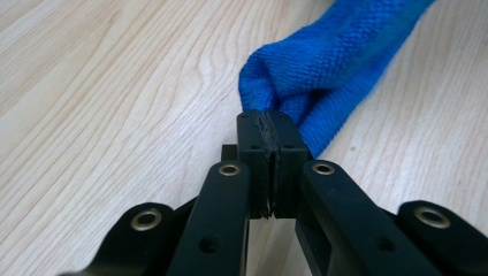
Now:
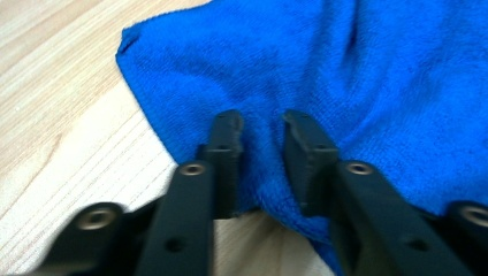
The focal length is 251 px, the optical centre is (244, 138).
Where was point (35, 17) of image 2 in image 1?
out of view
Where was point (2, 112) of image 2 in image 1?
out of view
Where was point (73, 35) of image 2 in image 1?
out of view
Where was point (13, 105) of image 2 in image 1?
out of view
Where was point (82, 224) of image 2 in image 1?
on the gripper
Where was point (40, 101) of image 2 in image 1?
out of view
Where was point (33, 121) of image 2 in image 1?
out of view
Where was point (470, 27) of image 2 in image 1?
out of view
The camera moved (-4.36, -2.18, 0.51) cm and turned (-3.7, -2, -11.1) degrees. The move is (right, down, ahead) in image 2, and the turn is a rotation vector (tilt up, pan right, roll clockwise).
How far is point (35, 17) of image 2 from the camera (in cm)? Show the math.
Match in image 1: out of view, so can't triangulate
Depth by eye ≈ 14.6 cm
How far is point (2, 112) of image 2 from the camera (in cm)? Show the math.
Match in image 1: out of view, so can't triangulate
Depth by eye ≈ 12.4 cm
